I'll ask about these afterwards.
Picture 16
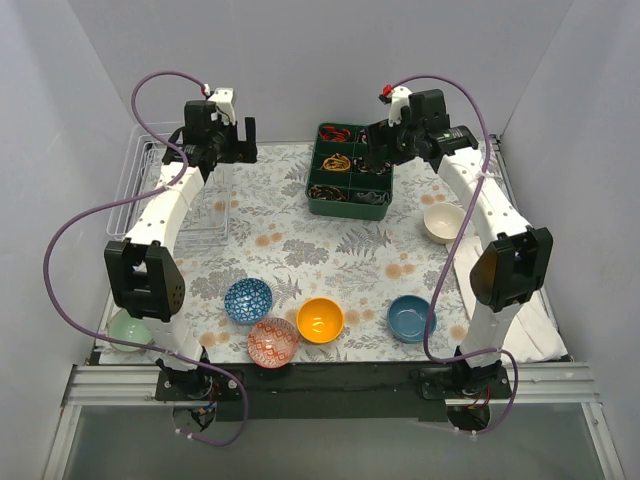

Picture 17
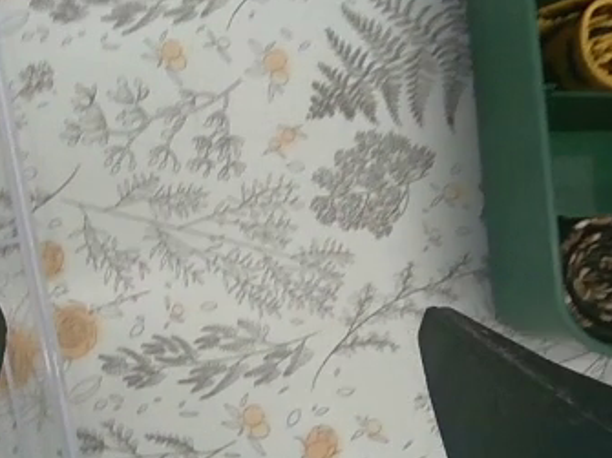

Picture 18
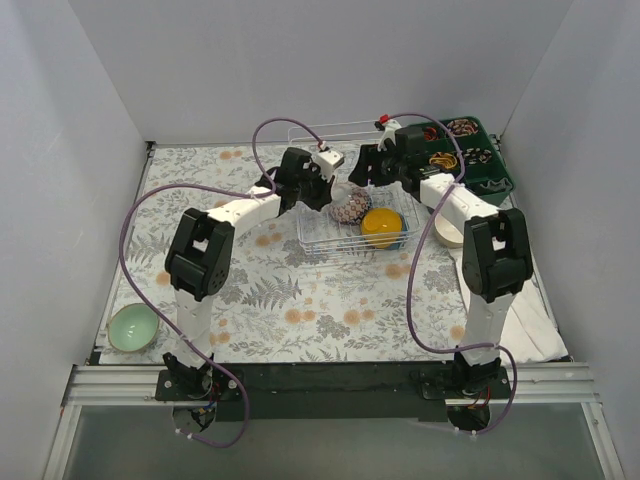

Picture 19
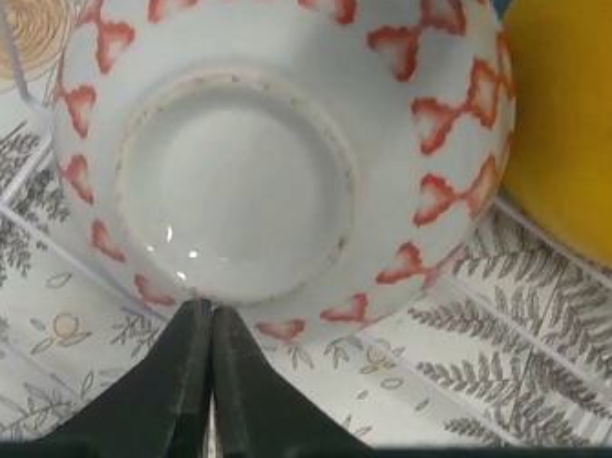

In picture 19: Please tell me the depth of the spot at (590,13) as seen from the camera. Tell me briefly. Around 182 millimeters.
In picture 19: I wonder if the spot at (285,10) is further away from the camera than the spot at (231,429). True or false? true
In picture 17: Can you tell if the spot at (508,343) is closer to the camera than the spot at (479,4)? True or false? true
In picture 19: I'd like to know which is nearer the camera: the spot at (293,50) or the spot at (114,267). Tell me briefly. The nearer one is the spot at (293,50).
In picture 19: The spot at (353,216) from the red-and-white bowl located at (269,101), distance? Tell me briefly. About 26 millimeters apart.
